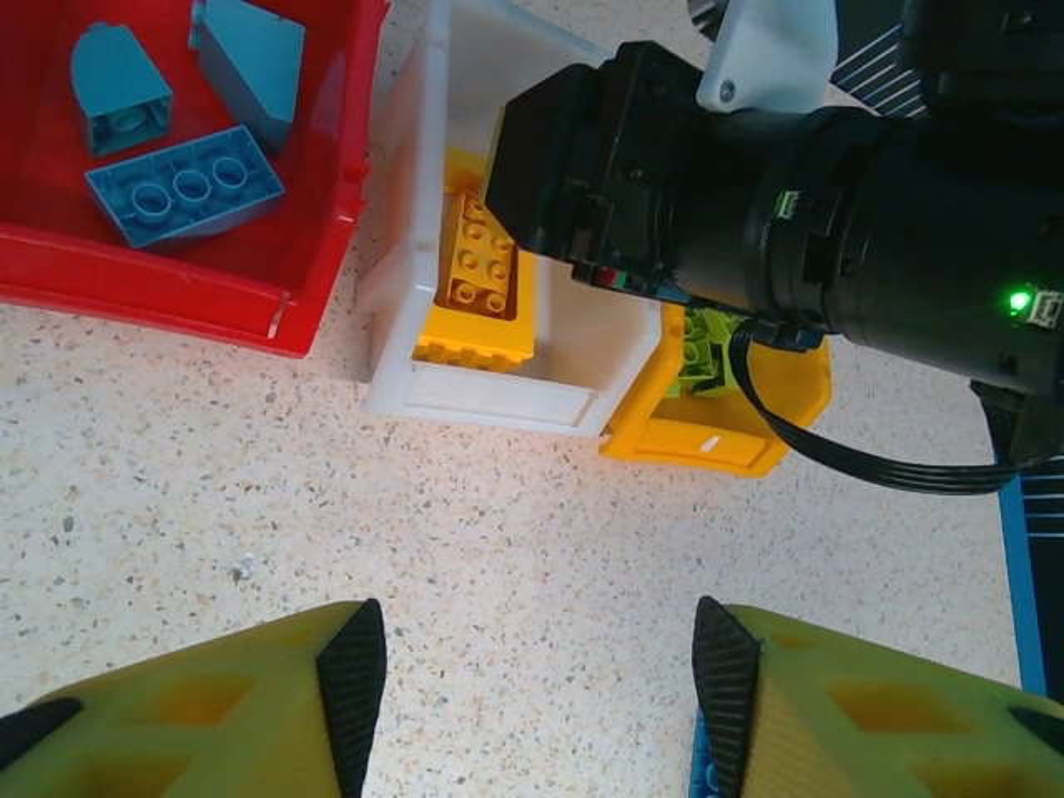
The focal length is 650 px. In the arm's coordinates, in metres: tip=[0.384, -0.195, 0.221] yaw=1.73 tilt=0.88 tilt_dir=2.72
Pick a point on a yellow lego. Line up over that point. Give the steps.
Yellow lego: pixel (482, 316)
Going straight down, the gripper lands at: (262, 577)
Error right in the picture ≈ 0.080 m
Error up in the picture ≈ 0.118 m
Picture right, in the arm's axes = (cos(yaw), sin(yaw)) = (cos(1.73), sin(1.73)) = (-0.159, 0.987)
Picture up, in the arm's axes = (-sin(yaw), cos(yaw)) = (-0.987, -0.159)
Move = error right · picture right + error up · picture up = 0.080 · (-0.159, 0.987) + 0.118 · (-0.987, -0.159) = (-0.129, 0.060) m
New position = tip + move = (0.384, -0.195) + (-0.129, 0.060) = (0.255, -0.135) m
Distance to move = √((-0.129)² + 0.060²) = 0.142 m
Lined up before moving (within 0.02 m)? 0.142 ≥ 0.02, so no
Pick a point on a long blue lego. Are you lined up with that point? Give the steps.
Long blue lego: pixel (193, 190)
Going straight down, the gripper lands at: (262, 577)
Error right in the picture ≈ -0.045 m
Error up in the picture ≈ 0.151 m
Picture right, in the arm's axes = (cos(yaw), sin(yaw)) = (cos(1.73), sin(1.73)) = (-0.159, 0.987)
Picture up, in the arm's axes = (-sin(yaw), cos(yaw)) = (-0.987, -0.159)
Move = error right · picture right + error up · picture up = -0.045 · (-0.159, 0.987) + 0.151 · (-0.987, -0.159) = (-0.142, -0.068) m
New position = tip + move = (0.384, -0.195) + (-0.142, -0.068) = (0.242, -0.263) m
Distance to move = √((-0.142)² + (-0.068)²) = 0.157 m
Lined up (within 0.02 m)? 0.157 ≥ 0.02, so no
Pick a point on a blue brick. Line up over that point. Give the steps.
Blue brick: pixel (250, 49)
Going straight down, the gripper lands at: (262, 577)
Error right in the picture ≈ -0.033 m
Error up in the picture ≈ 0.212 m
Picture right, in the arm's axes = (cos(yaw), sin(yaw)) = (cos(1.73), sin(1.73)) = (-0.159, 0.987)
Picture up, in the arm's axes = (-sin(yaw), cos(yaw)) = (-0.987, -0.159)
Move = error right · picture right + error up · picture up = -0.033 · (-0.159, 0.987) + 0.212 · (-0.987, -0.159) = (-0.204, -0.066) m
New position = tip + move = (0.384, -0.195) + (-0.204, -0.066) = (0.180, -0.261) m
Distance to move = √((-0.204)² + (-0.066)²) = 0.214 m
Lined up before moving (within 0.02 m)? 0.214 ≥ 0.02, so no
